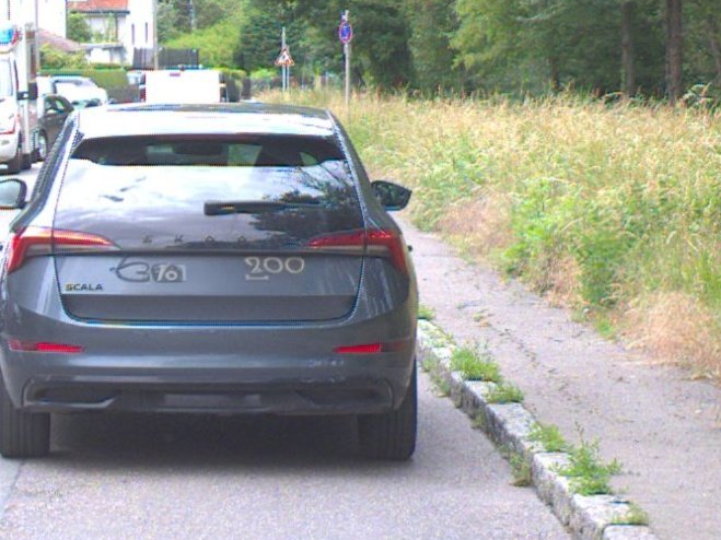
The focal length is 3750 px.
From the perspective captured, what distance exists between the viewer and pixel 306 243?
14.2 metres

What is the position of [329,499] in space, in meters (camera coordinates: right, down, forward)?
(-0.12, 0.86, 14.23)

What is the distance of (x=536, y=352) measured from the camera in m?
20.3

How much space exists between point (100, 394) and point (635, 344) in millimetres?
7721

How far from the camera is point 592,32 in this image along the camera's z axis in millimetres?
66813

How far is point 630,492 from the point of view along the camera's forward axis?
1320 centimetres

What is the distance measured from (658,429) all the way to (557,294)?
10576 millimetres

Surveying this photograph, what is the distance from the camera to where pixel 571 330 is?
74.8ft

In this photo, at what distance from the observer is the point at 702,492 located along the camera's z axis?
13.5 meters

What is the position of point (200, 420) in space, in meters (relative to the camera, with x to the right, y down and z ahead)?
(-0.61, 0.57, 14.30)

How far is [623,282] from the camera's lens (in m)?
23.5

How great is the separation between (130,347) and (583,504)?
182cm

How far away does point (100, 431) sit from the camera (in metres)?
14.3

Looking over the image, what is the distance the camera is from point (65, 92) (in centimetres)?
6967

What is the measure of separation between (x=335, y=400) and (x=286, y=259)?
1.84 ft

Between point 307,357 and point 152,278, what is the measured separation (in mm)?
661

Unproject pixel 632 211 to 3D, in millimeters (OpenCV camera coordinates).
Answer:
(1920, -415, 26614)
